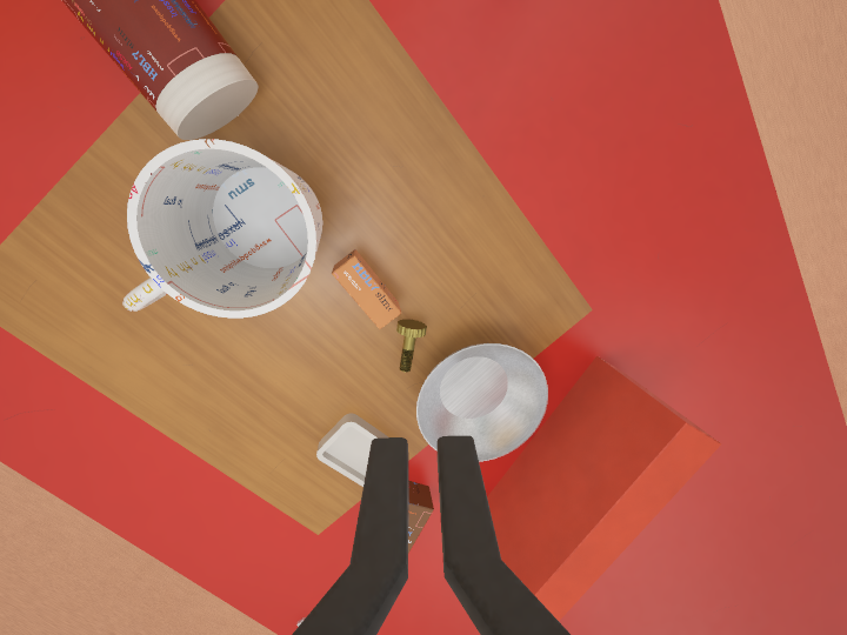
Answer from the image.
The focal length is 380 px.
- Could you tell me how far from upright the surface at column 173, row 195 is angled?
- About 4 deg
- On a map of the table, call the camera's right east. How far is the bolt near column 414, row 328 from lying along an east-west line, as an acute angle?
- About 81 deg
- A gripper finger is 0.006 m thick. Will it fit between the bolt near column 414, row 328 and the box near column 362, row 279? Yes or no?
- Yes
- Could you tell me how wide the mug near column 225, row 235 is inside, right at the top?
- About 0.080 m
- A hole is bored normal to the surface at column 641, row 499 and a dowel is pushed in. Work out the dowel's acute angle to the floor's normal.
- About 0 deg
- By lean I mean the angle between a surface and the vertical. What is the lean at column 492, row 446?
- About 34 deg
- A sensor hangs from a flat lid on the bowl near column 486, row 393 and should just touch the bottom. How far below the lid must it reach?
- About 0.029 m
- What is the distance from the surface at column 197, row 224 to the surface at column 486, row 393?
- About 0.259 m
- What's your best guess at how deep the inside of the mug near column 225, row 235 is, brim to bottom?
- About 0.084 m
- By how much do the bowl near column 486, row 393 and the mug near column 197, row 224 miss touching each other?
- About 0.121 m
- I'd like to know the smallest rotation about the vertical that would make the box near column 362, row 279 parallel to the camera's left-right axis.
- About 54 deg
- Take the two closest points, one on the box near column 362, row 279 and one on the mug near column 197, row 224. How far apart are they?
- About 0.016 m
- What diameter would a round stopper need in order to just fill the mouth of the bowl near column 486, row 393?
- About 0.110 m
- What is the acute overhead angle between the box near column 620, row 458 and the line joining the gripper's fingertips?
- About 56 deg
